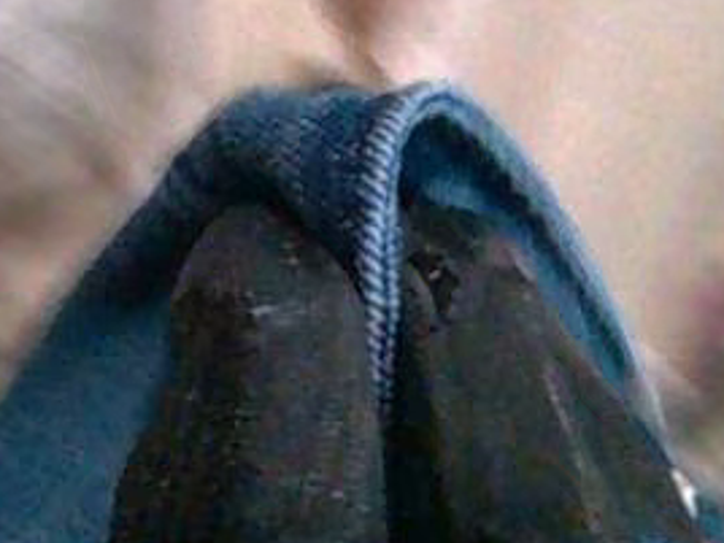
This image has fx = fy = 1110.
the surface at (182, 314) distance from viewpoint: 7.3 centimetres.
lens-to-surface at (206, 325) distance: 7.0 centimetres.
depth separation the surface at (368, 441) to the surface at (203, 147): 3.8 centimetres.
